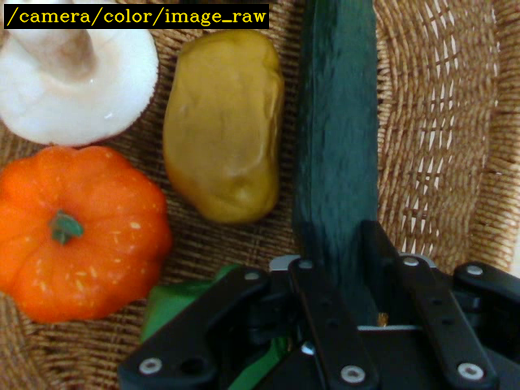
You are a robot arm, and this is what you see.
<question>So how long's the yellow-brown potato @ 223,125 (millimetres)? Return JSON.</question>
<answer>{"value_mm": 89}</answer>
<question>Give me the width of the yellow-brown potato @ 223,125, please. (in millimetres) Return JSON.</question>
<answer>{"value_mm": 52}</answer>
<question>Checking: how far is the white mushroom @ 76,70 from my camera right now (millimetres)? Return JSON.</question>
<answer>{"value_mm": 222}</answer>
